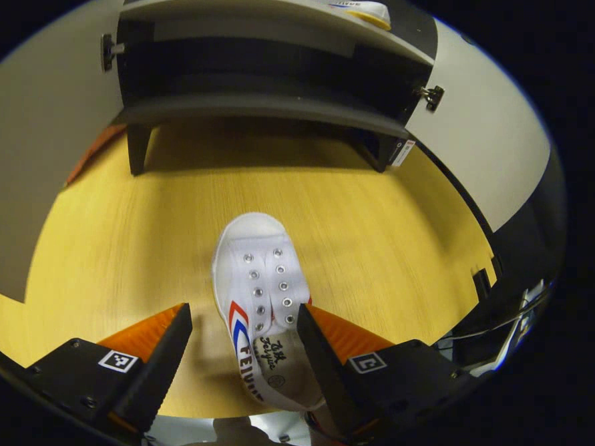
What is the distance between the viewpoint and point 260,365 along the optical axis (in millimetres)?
138

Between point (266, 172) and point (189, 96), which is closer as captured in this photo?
point (189, 96)

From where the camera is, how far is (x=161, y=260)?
0.192 m

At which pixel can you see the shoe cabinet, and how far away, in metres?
(252, 105), 0.223 metres

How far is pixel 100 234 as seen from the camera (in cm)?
17.6

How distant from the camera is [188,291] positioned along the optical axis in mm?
184

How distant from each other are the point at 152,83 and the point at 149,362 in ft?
1.416

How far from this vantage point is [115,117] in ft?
0.508

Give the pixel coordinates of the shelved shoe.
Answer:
(362, 11)

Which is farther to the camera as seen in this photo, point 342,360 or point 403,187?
point 403,187

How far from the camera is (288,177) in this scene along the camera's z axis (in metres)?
0.329

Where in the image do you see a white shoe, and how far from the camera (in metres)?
(256, 292), 0.165 metres

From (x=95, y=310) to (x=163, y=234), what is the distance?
13.3 cm

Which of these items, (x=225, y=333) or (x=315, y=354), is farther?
(x=225, y=333)

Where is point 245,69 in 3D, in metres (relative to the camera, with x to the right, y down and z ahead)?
(-0.090, -0.398, 0.356)

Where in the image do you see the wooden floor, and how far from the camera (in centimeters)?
(125,232), 19.3 centimeters

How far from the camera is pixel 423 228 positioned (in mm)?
361

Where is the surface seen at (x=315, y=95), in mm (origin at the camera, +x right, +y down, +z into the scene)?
(47, -255, 319)

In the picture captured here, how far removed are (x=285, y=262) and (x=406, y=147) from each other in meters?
0.411

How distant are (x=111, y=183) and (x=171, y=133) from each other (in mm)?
173

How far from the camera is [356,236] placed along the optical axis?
11.58 inches
